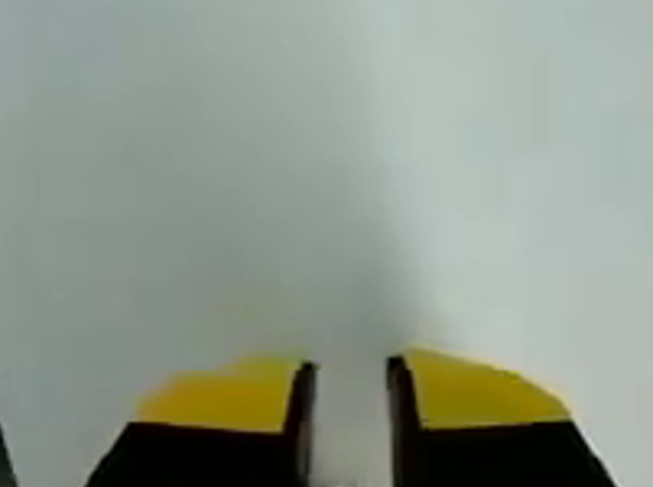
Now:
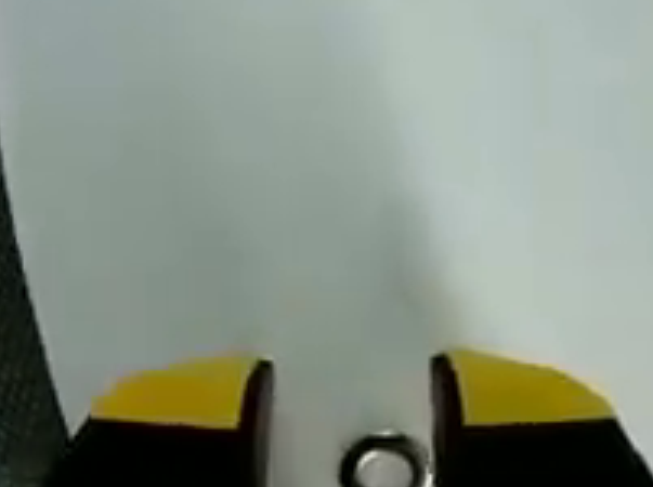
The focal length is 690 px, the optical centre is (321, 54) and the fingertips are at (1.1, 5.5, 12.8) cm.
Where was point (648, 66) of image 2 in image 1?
[637, 109]
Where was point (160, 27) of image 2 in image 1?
[126, 38]
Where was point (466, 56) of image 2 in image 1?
[450, 85]
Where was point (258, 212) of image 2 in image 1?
[224, 228]
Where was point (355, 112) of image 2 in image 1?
[332, 132]
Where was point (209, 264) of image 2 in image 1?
[169, 280]
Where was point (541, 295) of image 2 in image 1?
[523, 320]
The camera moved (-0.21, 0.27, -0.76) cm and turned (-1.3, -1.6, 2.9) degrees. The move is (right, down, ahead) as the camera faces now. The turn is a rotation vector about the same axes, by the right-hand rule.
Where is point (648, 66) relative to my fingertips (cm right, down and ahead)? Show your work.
Match in image 1: (637, 109)
Lens distortion: too large to triangulate
Depth ≈ 14.5 cm
Right of the camera ≈ 7.4 cm
Down from the camera ≈ 0.3 cm
From the fingertips = (right, down, depth) - fingertips = (7.4, 0.3, 14.5) - (1.1, 5.5, 12.8) = (6.3, -5.2, 1.7) cm
Between the fingers? no
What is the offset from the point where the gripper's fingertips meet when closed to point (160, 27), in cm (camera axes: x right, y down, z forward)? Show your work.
Match in image 1: (126, 38)
Lens distortion: too large to triangulate
Depth ≈ 15.7 cm
Right of the camera = (x - centre x) × depth / focal length = (160 - 321) × 15.7 / 690 = -3.7 cm
Down from the camera = (y - centre y) × depth / focal length = (27 - 54) × 15.7 / 690 = -0.6 cm
From the fingertips = (right, down, depth) - fingertips = (-3.7, -0.6, 15.7) - (1.1, 5.5, 12.8) = (-4.8, -6.1, 2.9) cm
Between the fingers? no
